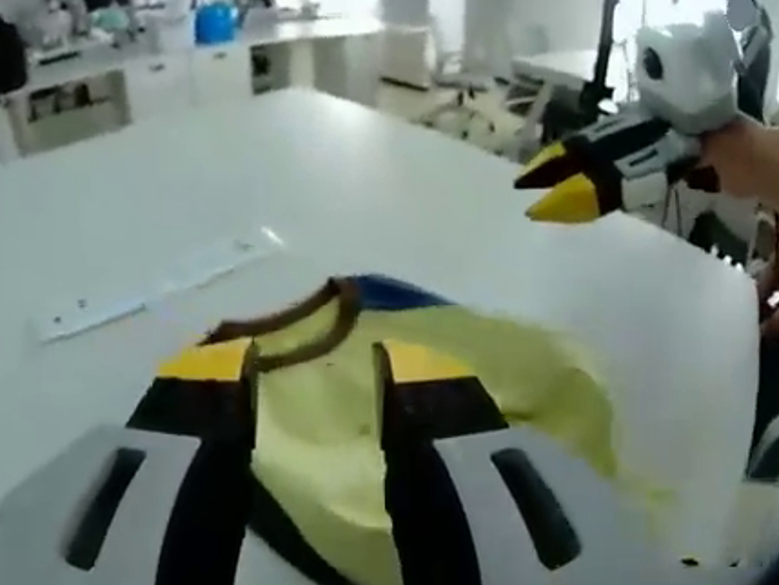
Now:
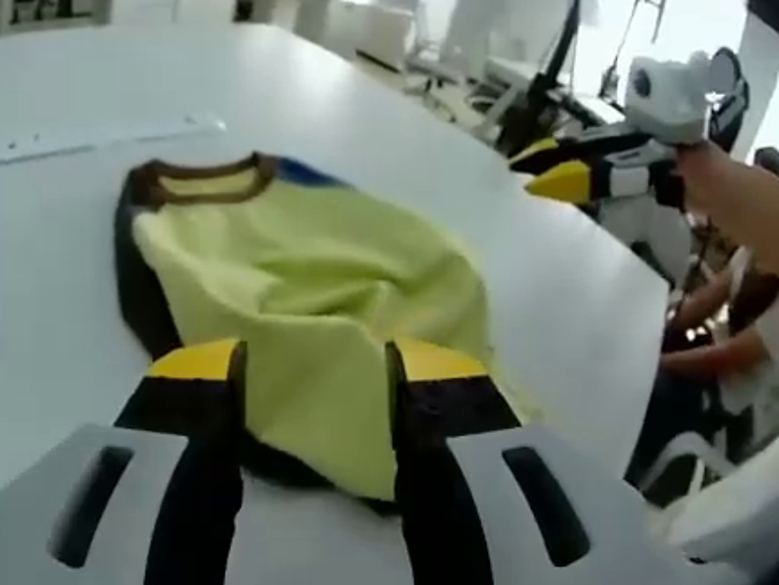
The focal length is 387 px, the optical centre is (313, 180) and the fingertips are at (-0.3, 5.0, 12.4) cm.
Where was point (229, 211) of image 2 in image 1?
[323, 369]
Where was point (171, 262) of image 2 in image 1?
[277, 459]
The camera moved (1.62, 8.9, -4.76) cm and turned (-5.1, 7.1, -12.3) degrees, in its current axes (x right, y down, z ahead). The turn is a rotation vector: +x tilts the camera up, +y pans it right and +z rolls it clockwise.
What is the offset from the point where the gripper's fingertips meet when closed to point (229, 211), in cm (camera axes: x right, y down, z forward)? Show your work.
Match in image 1: (323, 369)
Lens distortion: too large to triangulate
Depth ≈ 33.2 cm
Right of the camera = (x - centre x) × depth / focal length = (229 - 313) × 33.2 / 387 = -7.2 cm
Down from the camera = (y - centre y) × depth / focal length = (211 - 180) × 33.2 / 387 = 2.7 cm
From the fingertips = (right, down, depth) - fingertips = (-7.2, 2.7, 33.2) - (-0.3, 5.0, 12.4) = (-6.9, -2.3, 20.8) cm
Is that point where the fingertips would close? no
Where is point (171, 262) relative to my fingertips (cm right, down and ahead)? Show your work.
Match in image 1: (277, 459)
Lens distortion: too large to triangulate
Depth ≈ 21.6 cm
Right of the camera ≈ -8.4 cm
Down from the camera ≈ 4.9 cm
From the fingertips = (right, down, depth) - fingertips = (-8.4, 4.9, 21.6) - (-0.3, 5.0, 12.4) = (-8.1, -0.1, 9.2) cm
Is that point where the fingertips would close? no
